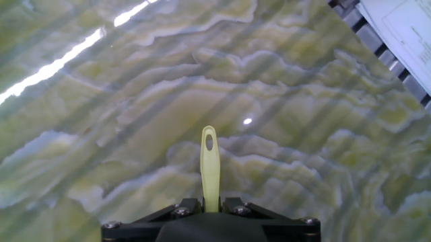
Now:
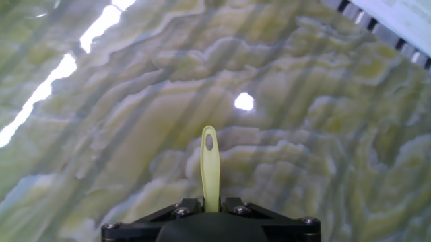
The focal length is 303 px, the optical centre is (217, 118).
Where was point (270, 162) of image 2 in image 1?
[281, 178]
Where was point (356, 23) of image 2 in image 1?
[389, 69]
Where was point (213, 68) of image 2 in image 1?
[247, 76]
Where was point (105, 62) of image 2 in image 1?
[149, 44]
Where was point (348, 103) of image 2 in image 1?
[366, 142]
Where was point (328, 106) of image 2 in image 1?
[348, 140]
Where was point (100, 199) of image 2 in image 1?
[112, 171]
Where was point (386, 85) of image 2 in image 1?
[405, 134]
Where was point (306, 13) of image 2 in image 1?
[345, 48]
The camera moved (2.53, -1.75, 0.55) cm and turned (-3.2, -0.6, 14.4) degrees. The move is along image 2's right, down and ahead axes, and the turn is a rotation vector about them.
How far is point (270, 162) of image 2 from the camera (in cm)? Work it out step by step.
In image 1: (281, 178)
Lens distortion: small
Corrected for the turn = (281, 178) rotated by (3.2, 0.6, -14.4) degrees = (295, 143)
Disparity in x = 295 - 270 = 25 px
Pixels from centre = 295 - 217 = 78 px
Depth = (focal length · move right - pixels from centre · move ahead) / disparity = (303 · 2.53 - 78 · 0.55) / 25 = (766.59 - 42.9) / 25 = 723.69 / 25 = 28.9 cm
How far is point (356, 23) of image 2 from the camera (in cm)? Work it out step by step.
In image 1: (389, 69)
Lens distortion: small
Corrected for the turn = (389, 69) rotated by (3.2, 0.6, -14.4) degrees = (376, 9)
Disparity in x = 376 - 356 = 20 px
Pixels from centre = 376 - 217 = 159 px
Depth = (focal length · move right - pixels from centre · move ahead) / disparity = (303 · 2.53 - 159 · 0.55) / 20 = (766.59 - 87.45) / 20 = 679.14 / 20 = 34.0 cm
